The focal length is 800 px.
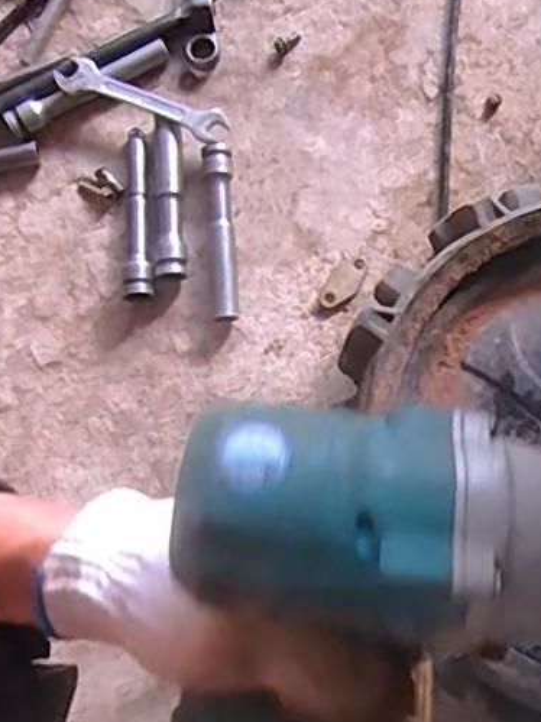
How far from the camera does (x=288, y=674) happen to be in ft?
0.87

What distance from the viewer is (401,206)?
0.58 meters

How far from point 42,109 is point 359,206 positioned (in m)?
0.25

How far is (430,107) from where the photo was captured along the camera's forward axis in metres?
0.59

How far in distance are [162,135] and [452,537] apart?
44.7cm

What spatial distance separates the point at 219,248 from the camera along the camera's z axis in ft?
1.87

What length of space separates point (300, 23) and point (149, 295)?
0.800 feet

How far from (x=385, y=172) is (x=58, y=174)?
247mm

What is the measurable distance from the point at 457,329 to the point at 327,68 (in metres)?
0.23

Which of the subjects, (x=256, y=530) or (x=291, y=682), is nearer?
(x=256, y=530)

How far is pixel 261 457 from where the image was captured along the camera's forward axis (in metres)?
0.23

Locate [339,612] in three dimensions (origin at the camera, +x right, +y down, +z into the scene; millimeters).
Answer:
(20, 72, 237)

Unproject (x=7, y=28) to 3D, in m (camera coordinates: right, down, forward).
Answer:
(-0.207, -0.264, 0.634)

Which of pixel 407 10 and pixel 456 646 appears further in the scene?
pixel 407 10

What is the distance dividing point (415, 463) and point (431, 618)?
42 mm

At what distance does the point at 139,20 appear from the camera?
63.0 centimetres

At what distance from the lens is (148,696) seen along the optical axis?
54.5cm

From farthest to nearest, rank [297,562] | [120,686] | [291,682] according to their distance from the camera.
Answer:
1. [120,686]
2. [291,682]
3. [297,562]

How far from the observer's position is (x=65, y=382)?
0.58m

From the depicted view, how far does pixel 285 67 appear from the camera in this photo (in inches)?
23.87

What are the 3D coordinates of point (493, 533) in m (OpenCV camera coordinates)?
(0.060, 0.046, 0.215)

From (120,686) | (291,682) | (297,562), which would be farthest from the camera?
(120,686)
